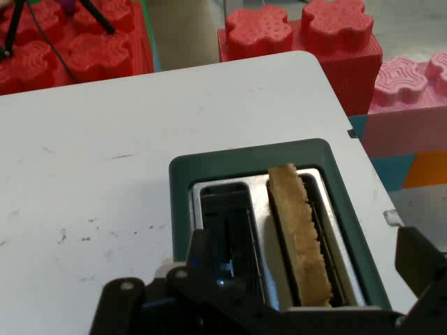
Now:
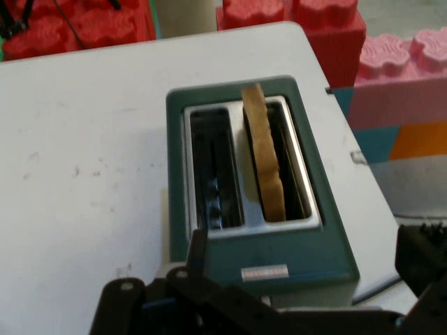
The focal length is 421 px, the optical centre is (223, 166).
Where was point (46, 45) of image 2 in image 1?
[32, 74]
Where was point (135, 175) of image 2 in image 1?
[130, 240]
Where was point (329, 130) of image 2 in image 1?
[356, 182]
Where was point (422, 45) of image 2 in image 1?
[440, 69]
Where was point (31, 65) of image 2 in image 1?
[13, 102]
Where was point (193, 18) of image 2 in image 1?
[190, 34]
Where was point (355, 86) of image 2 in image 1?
[369, 113]
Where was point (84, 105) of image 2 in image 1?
[73, 151]
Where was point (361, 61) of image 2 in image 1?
[375, 87]
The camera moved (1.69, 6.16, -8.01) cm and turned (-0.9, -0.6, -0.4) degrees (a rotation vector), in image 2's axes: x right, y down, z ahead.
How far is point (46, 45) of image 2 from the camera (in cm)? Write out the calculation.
Same point in image 1: (32, 74)
Lens distortion: small
With the camera's turn undone = (32, 74) rotated by (0.9, 0.6, 0.4) degrees = (37, 66)
Parallax in y = 66 - 45 = 21 px
Pixels from centre = 66 - 166 = -100 px
Depth = (focal length × move down - pixels from centre × move ahead) / parallax = (421 × 6.16 - (-100) × (-8.01)) / 21 = (2593.36 - 801) / 21 = 1792.36 / 21 = 85.4 cm
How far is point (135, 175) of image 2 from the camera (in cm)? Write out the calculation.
Same point in image 1: (130, 240)
Lens distortion: small
With the camera's turn undone = (130, 240) rotated by (0.9, 0.6, 0.4) degrees = (134, 232)
Parallax in y = 232 - 175 = 57 px
Pixels from centre = 232 - 166 = 66 px
Depth = (focal length × move down - pixels from centre × move ahead) / parallax = (421 × 6.16 - 66 × (-8.01)) / 57 = (2593.36 - (-528.66)) / 57 = 3122.02 / 57 = 54.8 cm
